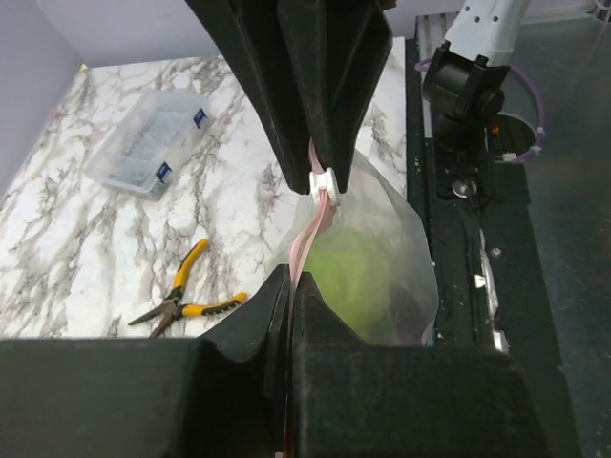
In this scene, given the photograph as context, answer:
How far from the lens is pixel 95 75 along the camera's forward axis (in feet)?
2.669

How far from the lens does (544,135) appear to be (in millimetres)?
520

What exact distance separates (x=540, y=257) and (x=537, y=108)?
24.4cm

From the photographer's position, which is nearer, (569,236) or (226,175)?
(569,236)

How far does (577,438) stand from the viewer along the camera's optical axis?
13.66 inches

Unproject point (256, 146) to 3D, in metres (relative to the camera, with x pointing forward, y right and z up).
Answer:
(0.616, -0.085, 0.144)

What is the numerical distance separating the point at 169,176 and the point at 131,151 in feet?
0.288

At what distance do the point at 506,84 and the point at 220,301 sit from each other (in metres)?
0.545

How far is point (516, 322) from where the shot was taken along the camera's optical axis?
407mm

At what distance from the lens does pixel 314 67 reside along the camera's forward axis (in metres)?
0.139

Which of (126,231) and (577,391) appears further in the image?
(126,231)

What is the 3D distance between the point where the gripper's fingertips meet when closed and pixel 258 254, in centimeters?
36.8

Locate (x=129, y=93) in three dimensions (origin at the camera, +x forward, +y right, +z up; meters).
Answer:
(0.758, -0.365, 0.287)

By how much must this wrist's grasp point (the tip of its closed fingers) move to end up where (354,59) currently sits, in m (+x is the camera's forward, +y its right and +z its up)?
(0.011, 0.026, 0.094)

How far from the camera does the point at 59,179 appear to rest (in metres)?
0.664

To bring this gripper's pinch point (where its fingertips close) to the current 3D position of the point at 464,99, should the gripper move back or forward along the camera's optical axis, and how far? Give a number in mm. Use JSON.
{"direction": "forward", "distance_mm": 272}

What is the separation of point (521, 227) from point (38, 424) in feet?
1.698

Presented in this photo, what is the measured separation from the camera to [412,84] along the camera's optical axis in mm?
620

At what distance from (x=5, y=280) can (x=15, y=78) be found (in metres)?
0.401

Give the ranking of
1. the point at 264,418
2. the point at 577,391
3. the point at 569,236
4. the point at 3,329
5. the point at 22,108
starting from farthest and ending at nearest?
the point at 22,108 > the point at 3,329 > the point at 569,236 > the point at 577,391 > the point at 264,418

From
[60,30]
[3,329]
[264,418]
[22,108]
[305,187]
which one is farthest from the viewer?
[60,30]

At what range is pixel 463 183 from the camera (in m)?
0.500

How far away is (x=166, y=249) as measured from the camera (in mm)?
543

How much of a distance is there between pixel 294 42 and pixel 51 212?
2.145 feet

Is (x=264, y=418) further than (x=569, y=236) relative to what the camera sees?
No

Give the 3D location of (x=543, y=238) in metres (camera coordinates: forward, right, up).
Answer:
(0.448, 0.285, -0.005)

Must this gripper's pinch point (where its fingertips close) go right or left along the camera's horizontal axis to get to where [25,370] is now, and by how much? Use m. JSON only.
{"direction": "left", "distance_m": 0.018}
